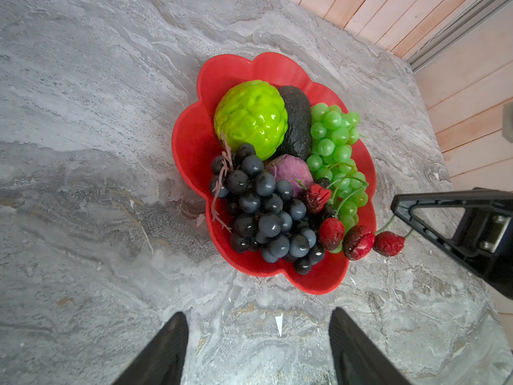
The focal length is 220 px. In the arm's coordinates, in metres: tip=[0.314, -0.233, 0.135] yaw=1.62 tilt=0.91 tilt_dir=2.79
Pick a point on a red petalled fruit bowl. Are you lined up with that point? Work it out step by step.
Red petalled fruit bowl: at (227, 70)
Where the gripper would land if lowered vertically: (195, 303)
Error right in the picture ≈ 0.002 m
Error up in the picture ≈ 0.212 m
Picture right, in the arm's axes = (cos(yaw), sin(yaw)) = (cos(1.62), sin(1.62)) = (-0.049, 0.999)
Picture up, in the arm's axes = (-sin(yaw), cos(yaw)) = (-0.999, -0.049)
Move = error right × picture right + error up × picture up = 0.002 × (-0.049, 0.999) + 0.212 × (-0.999, -0.049) = (-0.212, -0.008) m
Goal = tip + move = (0.314, -0.233) + (-0.212, -0.008) = (0.102, -0.241) m
Length of the move = √((-0.212)² + (-0.008)²) = 0.212 m
Lined up (within 0.02 m)? 0.212 ≥ 0.02, so no
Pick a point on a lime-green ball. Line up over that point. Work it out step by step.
Lime-green ball: at (250, 118)
Where the gripper would land if lowered vertically: (195, 303)
Error right in the picture ≈ 0.020 m
Error up in the picture ≈ 0.146 m
Picture right, in the arm's axes = (cos(yaw), sin(yaw)) = (cos(1.62), sin(1.62)) = (-0.049, 0.999)
Picture up, in the arm's axes = (-sin(yaw), cos(yaw)) = (-0.999, -0.049)
Move = error right × picture right + error up × picture up = 0.020 × (-0.049, 0.999) + 0.146 × (-0.999, -0.049) = (-0.147, 0.013) m
Goal = tip + move = (0.314, -0.233) + (-0.147, 0.013) = (0.167, -0.220) m
Length of the move = √((-0.147)² + 0.013²) = 0.148 m
Lined up to begin with (within 0.02 m)? 0.148 ≥ 0.02, so no
